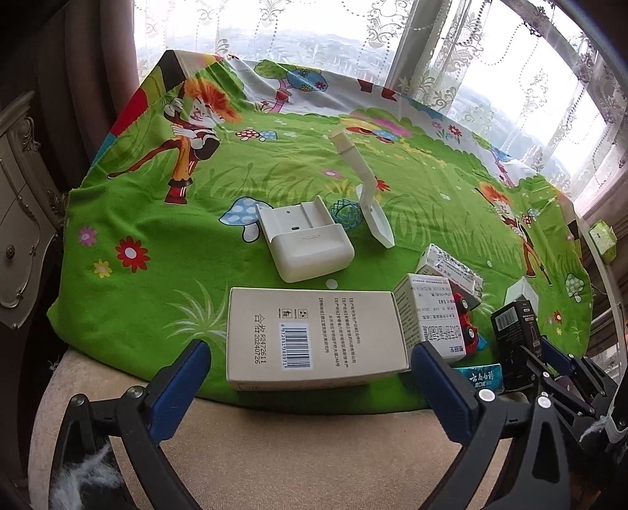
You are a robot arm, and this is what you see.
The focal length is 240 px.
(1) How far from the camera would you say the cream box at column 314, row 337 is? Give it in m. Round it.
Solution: Around 0.12 meters.
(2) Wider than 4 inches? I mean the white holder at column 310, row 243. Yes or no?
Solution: No.
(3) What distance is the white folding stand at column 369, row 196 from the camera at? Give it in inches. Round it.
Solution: Around 8 inches.
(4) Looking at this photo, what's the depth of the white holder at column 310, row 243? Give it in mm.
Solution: Around 185 millimeters.
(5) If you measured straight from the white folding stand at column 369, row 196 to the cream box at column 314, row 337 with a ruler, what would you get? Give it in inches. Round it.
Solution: Around 6 inches.
